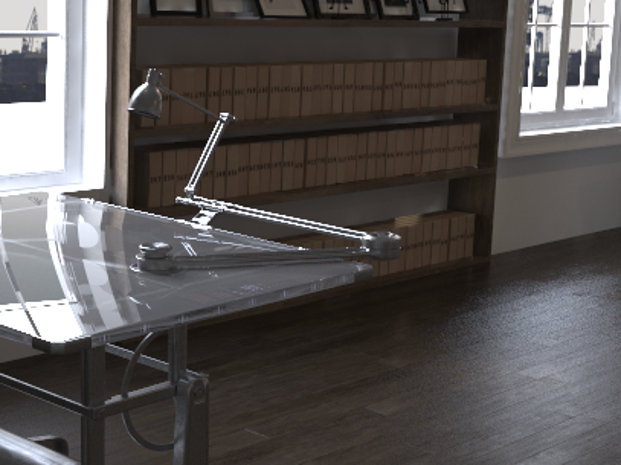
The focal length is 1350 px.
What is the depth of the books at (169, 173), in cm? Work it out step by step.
Edge pixels: (166, 148), (166, 206)
True size ≈ 23.5 cm
Apparent size = 206 - 148 = 58 px
Distance = focal length × true size / apparent size = 1350 × 23.5 / 58 = 547.0 cm
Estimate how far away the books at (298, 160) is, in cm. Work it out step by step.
Edge pixels: (298, 137), (298, 189)
True size ≈ 23.3 cm
Apparent size = 189 - 137 = 52 px
Distance = focal length × true size / apparent size = 1350 × 23.3 / 52 = 604.9 cm
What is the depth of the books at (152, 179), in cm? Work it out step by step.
Edge pixels: (154, 149), (154, 210)
True size ≈ 24.5 cm
Apparent size = 210 - 149 = 61 px
Distance = focal length × true size / apparent size = 1350 × 24.5 / 61 = 542.2 cm
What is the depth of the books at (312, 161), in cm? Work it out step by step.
Edge pixels: (310, 136), (310, 187)
True size ≈ 23.2 cm
Apparent size = 187 - 136 = 51 px
Distance = focal length × true size / apparent size = 1350 × 23.2 / 51 = 614.1 cm
